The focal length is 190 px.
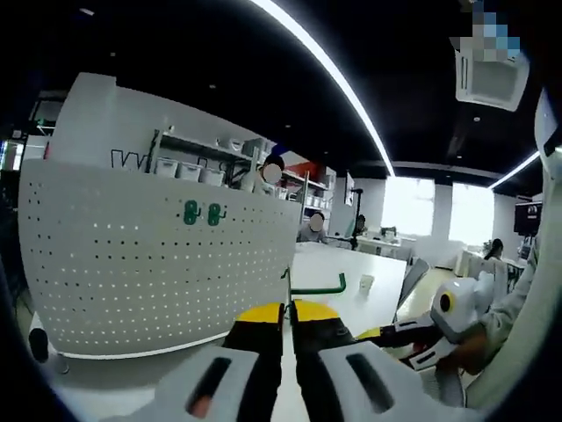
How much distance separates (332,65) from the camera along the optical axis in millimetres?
1353

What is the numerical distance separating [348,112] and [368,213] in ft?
11.88

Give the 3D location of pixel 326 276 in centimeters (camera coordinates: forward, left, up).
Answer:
(101.5, -24.3, -35.3)

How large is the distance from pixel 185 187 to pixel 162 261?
5.46 inches

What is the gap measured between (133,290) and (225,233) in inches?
8.86

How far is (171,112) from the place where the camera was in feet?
7.00

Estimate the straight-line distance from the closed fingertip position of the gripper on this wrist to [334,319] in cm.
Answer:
5.6

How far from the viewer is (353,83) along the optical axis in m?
1.97

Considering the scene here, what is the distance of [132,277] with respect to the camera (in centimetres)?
22.5

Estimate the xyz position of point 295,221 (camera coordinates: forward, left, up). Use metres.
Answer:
(0.564, -0.035, -0.018)

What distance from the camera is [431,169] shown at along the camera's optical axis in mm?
4212

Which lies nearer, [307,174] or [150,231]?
[150,231]

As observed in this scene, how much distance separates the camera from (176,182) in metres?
0.28

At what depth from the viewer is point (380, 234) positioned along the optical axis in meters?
3.69

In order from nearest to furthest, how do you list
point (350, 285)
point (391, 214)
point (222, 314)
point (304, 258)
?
point (222, 314), point (350, 285), point (304, 258), point (391, 214)

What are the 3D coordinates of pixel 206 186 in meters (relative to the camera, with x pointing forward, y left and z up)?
(0.328, 0.146, 0.053)

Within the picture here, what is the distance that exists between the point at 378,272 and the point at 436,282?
364.5 centimetres

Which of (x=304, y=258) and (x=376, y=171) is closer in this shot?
(x=304, y=258)

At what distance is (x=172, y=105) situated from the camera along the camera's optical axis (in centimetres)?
211.5

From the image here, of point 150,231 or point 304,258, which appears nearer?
point 150,231

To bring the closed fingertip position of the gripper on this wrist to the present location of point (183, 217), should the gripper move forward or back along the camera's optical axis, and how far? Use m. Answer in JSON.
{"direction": "forward", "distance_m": 0.174}

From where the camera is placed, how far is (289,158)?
4.55 meters

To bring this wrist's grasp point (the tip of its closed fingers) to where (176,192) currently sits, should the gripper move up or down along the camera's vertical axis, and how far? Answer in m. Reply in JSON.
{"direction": "up", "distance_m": 0.089}

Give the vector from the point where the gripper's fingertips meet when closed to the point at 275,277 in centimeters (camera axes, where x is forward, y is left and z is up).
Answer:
(39.9, 2.3, -13.1)

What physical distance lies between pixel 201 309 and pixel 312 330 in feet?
1.21

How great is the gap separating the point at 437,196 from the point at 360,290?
5.75m

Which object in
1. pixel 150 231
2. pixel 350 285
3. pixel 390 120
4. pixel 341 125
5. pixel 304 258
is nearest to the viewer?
pixel 150 231
